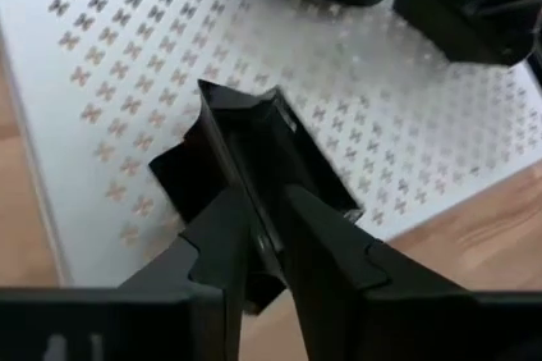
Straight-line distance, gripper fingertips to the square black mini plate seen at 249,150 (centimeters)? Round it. Approx. 4 centimeters
